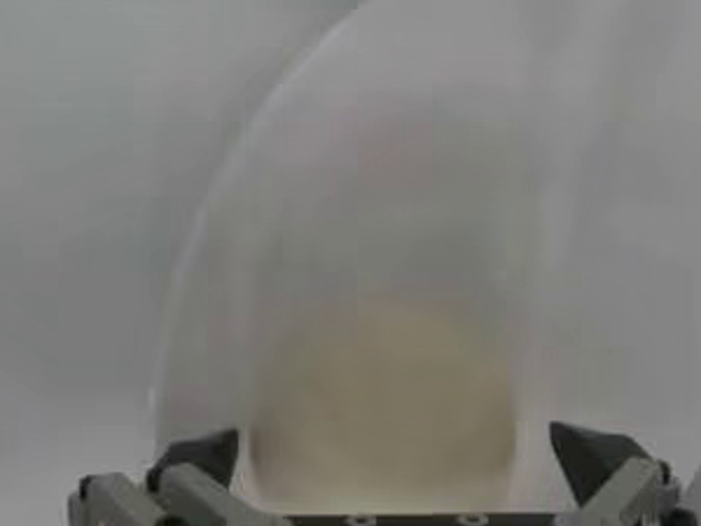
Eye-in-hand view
Looking at this photo, what's the depth of pixel 211,309?
(a) 219 millimetres (b) 123 millimetres (c) 390 millimetres (d) 69 millimetres
Answer: (a) 219 millimetres
how far away is the baozi at pixel 382,372 from the camera in this shot
(a) 121 millimetres (b) 241 millimetres
Answer: (b) 241 millimetres
What's the camera depth reading for pixel 258,466?
(a) 118 millimetres (b) 236 millimetres (c) 84 millimetres (d) 167 millimetres
Answer: (b) 236 millimetres
